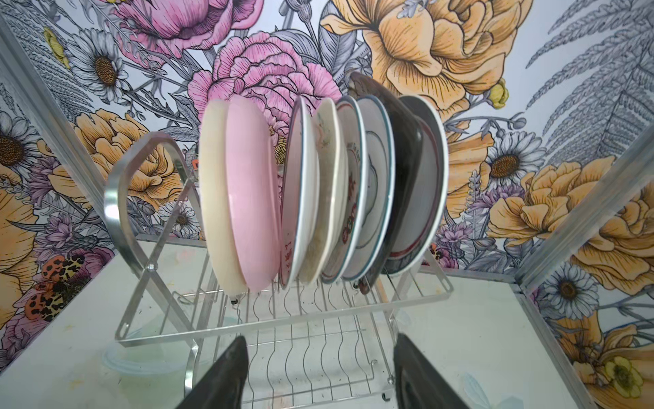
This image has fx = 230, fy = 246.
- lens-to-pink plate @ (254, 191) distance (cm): 17.8
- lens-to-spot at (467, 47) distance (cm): 37.3
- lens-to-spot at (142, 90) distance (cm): 47.4
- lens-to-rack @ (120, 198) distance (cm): 20.6
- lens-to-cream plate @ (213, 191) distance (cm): 17.0
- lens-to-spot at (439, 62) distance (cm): 38.9
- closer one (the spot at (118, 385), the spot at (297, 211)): spot at (297, 211)
